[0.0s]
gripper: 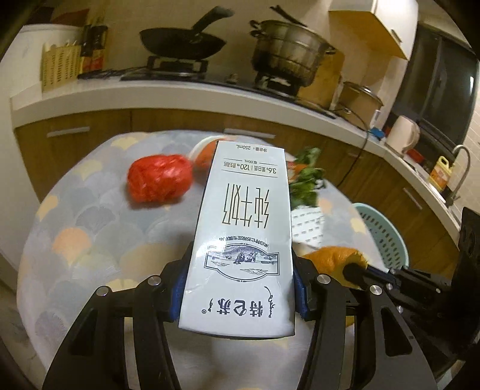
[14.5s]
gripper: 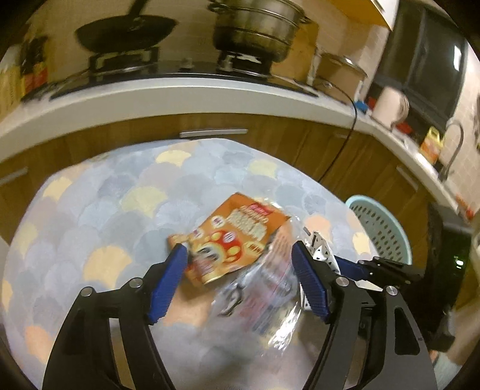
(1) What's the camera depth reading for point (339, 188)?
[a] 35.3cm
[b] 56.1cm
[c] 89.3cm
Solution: [c] 89.3cm
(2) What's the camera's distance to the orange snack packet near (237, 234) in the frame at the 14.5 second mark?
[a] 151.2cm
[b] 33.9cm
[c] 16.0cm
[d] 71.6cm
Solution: [c] 16.0cm
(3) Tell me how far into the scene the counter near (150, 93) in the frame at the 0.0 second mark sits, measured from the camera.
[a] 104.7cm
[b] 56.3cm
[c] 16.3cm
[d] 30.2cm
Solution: [d] 30.2cm
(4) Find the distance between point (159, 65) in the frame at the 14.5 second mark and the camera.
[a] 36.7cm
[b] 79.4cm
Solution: [a] 36.7cm
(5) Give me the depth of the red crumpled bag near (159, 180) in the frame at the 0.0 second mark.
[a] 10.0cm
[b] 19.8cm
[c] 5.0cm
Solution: [b] 19.8cm
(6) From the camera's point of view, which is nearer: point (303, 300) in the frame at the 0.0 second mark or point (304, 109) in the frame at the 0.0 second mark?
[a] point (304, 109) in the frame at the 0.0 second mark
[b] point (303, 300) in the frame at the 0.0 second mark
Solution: [b] point (303, 300) in the frame at the 0.0 second mark
